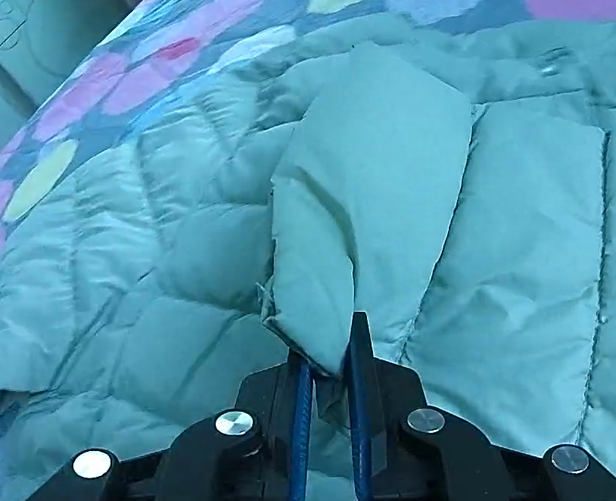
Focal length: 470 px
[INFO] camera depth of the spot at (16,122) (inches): 67.8
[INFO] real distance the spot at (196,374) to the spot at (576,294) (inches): 5.3
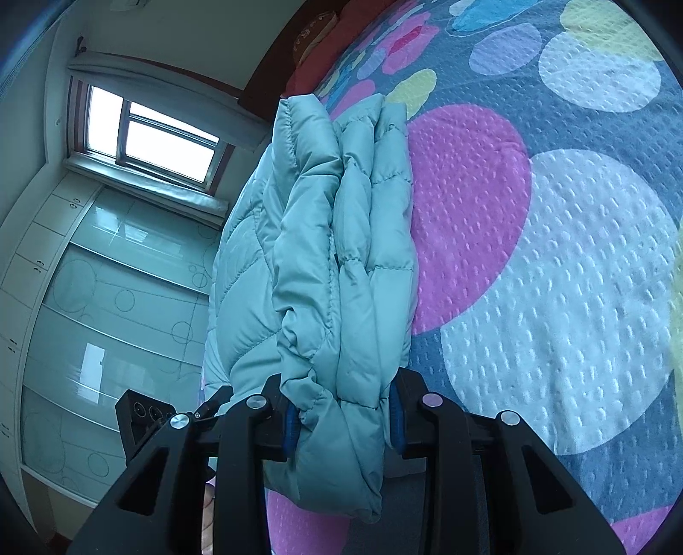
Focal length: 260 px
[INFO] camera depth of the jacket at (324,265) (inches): 4.0
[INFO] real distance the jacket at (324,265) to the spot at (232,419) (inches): 2.5
